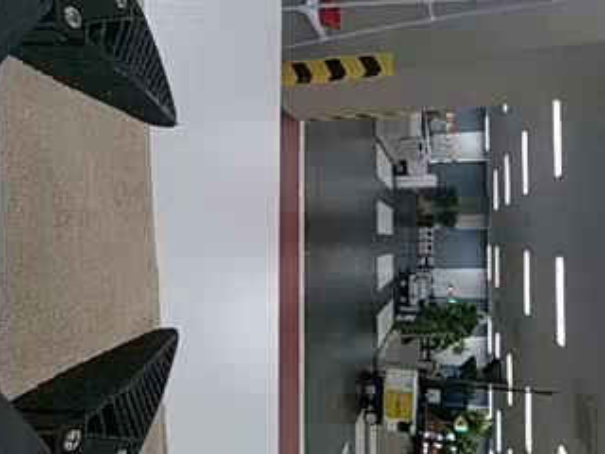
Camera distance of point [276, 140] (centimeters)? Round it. 64 cm
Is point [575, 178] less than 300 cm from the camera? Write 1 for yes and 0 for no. 0
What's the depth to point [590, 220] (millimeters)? 4463 mm
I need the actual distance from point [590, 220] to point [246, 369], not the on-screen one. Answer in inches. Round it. 205 in
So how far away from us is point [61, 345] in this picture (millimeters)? 277 mm
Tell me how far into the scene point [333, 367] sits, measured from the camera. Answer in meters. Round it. 4.15 m
